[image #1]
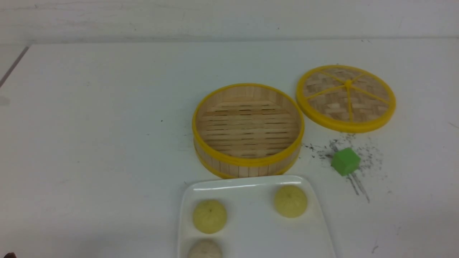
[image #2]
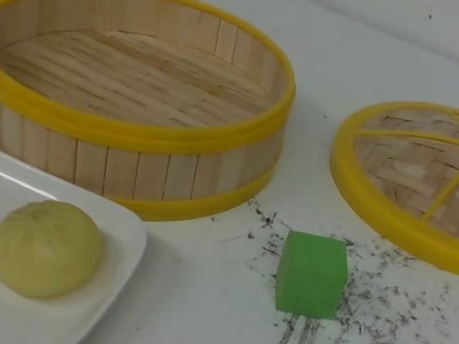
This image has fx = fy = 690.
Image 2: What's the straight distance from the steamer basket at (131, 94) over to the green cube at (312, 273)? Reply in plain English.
8.3 inches
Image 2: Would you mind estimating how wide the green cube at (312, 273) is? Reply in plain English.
1.6 inches, roughly.
